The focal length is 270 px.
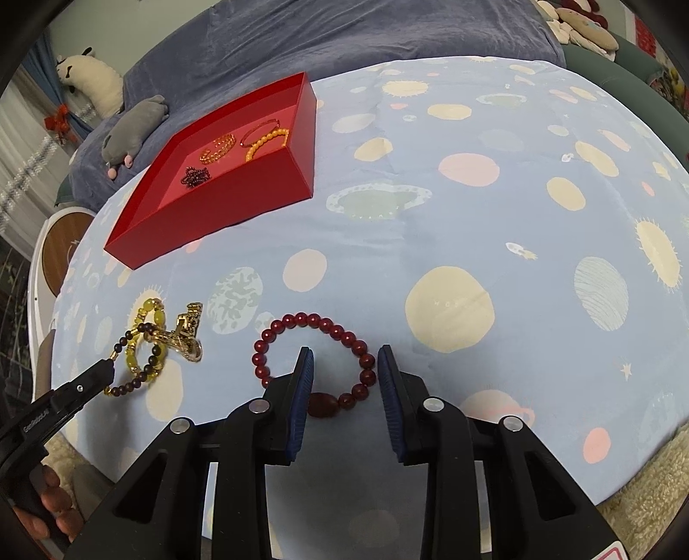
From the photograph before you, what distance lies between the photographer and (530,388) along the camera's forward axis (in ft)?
0.32

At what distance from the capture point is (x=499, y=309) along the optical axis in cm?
12.1

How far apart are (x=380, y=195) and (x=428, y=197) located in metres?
0.03

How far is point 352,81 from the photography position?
0.32 metres

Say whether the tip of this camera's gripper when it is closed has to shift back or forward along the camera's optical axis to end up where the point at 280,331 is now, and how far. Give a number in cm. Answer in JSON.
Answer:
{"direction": "forward", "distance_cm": 1.9}

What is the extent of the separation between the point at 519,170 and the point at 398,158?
98mm

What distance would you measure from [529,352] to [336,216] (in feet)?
0.48

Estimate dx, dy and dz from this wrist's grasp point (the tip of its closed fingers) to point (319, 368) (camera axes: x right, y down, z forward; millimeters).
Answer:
(-15, 4, 4)

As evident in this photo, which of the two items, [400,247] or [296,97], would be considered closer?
[400,247]

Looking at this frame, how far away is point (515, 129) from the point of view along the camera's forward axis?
0.18 metres

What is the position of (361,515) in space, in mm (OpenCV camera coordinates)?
(7, 105, 92)

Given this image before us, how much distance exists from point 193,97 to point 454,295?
1.47m

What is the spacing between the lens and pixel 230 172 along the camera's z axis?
0.531 ft

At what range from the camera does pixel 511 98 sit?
20.9cm

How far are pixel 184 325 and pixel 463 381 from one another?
175 millimetres

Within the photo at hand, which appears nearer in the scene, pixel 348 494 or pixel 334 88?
pixel 348 494

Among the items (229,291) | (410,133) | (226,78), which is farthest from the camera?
(226,78)

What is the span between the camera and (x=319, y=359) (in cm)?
13.6

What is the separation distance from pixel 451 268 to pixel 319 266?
0.08m

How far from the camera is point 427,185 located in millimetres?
171

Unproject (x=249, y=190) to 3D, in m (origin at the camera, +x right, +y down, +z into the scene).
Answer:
(-0.071, -0.074, 0.179)

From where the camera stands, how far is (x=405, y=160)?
190 millimetres

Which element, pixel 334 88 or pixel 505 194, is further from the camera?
pixel 334 88

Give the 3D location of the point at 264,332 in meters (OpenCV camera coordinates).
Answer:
(-0.047, 0.024, 0.148)

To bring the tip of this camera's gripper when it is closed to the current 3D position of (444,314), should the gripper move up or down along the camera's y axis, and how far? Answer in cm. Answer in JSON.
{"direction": "up", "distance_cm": 2.4}

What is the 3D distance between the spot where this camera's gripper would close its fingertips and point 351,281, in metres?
0.05

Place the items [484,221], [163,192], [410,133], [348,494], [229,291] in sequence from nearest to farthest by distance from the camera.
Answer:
[348,494] < [484,221] < [229,291] < [410,133] < [163,192]
